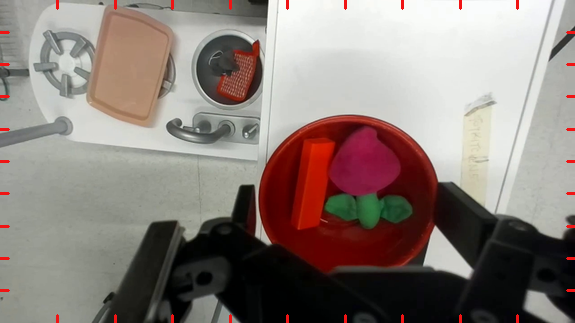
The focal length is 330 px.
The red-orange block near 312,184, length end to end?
9.2 cm.
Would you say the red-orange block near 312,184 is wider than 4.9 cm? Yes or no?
No.
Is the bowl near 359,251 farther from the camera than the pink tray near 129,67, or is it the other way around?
The pink tray.
